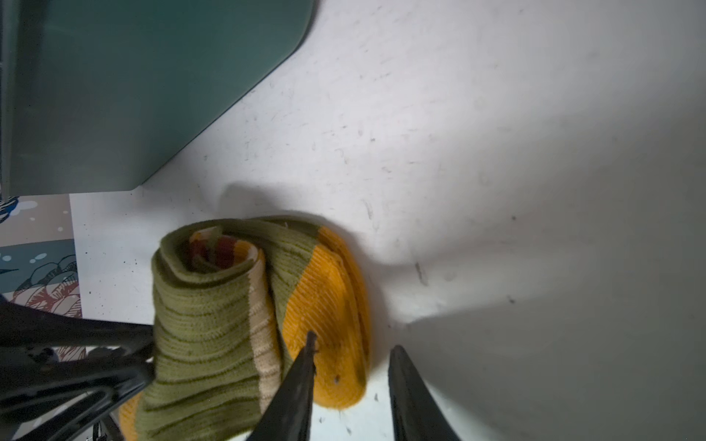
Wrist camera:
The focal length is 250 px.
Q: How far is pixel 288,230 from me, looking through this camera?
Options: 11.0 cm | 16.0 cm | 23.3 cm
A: 11.0 cm
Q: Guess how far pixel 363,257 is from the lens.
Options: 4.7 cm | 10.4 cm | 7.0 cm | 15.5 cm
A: 10.4 cm
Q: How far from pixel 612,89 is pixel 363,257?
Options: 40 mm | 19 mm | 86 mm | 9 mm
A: 86 mm
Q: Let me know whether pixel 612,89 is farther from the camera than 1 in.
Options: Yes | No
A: Yes
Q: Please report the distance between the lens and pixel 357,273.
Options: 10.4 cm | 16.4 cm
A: 10.4 cm
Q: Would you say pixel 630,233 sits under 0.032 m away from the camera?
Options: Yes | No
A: No
